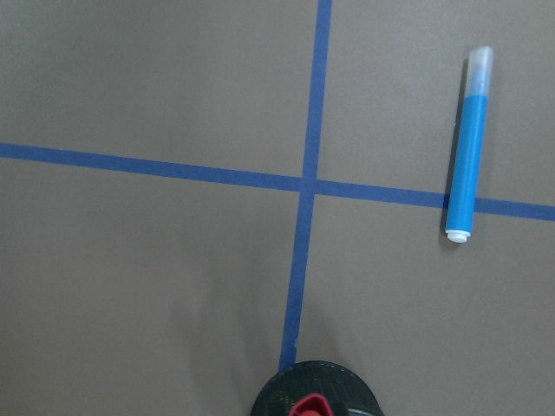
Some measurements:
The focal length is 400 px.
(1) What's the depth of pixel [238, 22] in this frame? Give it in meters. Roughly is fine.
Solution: It's roughly 0.29 meters from the lens.
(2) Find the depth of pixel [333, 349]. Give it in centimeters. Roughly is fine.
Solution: About 26 centimeters.
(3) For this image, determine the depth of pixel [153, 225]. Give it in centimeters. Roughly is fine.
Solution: Its depth is about 27 centimeters.
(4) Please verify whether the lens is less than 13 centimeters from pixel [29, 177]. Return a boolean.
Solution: False
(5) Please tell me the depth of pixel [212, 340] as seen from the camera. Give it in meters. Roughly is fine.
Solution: Around 0.26 meters.
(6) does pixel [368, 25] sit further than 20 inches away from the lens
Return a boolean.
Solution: False
